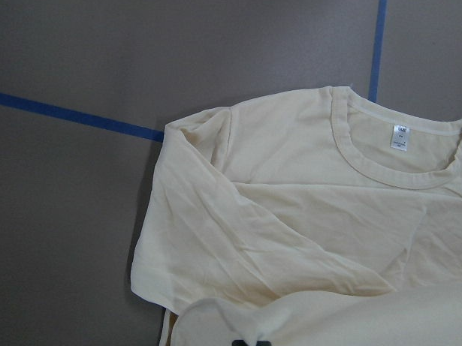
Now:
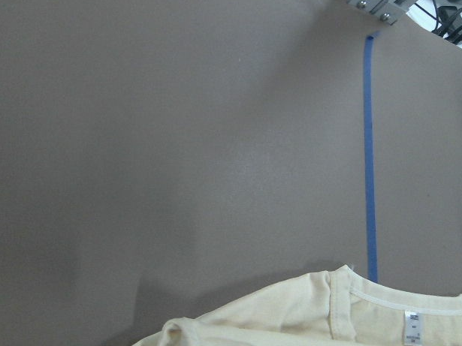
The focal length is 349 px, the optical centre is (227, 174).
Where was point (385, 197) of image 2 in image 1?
[390, 43]
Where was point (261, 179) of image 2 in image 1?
[287, 22]
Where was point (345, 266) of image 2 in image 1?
[347, 85]
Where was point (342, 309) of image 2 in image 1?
[340, 112]
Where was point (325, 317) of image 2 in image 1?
[328, 117]
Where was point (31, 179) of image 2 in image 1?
[135, 10]
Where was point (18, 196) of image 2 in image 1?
[129, 20]
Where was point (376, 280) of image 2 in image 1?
[374, 100]
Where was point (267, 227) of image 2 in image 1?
[290, 55]
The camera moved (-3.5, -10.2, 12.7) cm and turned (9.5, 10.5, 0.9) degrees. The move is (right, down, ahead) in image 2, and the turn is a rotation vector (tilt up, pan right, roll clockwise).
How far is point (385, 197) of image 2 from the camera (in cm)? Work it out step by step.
Same point in image 1: (390, 43)
Lens distortion: small
With the camera's turn undone = (390, 43) rotated by (-9.5, -10.5, -0.9) degrees = (311, 110)
Disparity in y = 110 - 197 = -87 px
Pixels from centre = 110 - 174 = -64 px
Depth = (focal length × move down - pixels from centre × move ahead) / disparity = (349 × (-10.2) - (-64) × 12.7) / (-87) = (-3559.8 - (-812.8)) / (-87) = -2747 / (-87) = 31.6 cm
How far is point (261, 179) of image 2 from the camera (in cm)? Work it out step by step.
Same point in image 1: (287, 22)
Lens distortion: small
With the camera's turn undone = (287, 22) rotated by (-9.5, -10.5, -0.9) degrees = (219, 88)
Disparity in y = 88 - 179 = -91 px
Pixels from centre = 88 - 174 = -86 px
Depth = (focal length × move down - pixels from centre × move ahead) / disparity = (349 × (-10.2) - (-86) × 12.7) / (-91) = (-3559.8 - (-1092.2)) / (-91) = -2467.6 / (-91) = 27.1 cm
